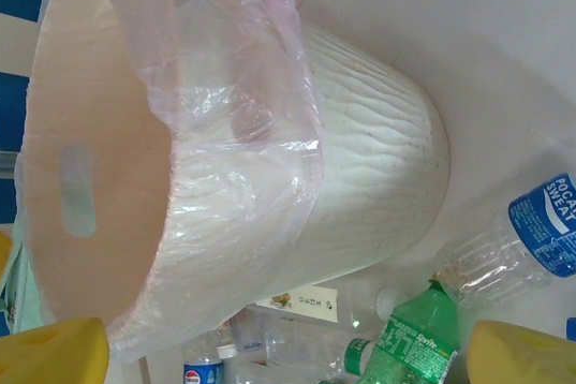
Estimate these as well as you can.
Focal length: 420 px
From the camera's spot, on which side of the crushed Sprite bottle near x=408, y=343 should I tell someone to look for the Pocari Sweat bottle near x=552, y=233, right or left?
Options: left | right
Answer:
right
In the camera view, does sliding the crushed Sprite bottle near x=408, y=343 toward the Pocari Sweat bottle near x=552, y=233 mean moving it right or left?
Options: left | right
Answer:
right
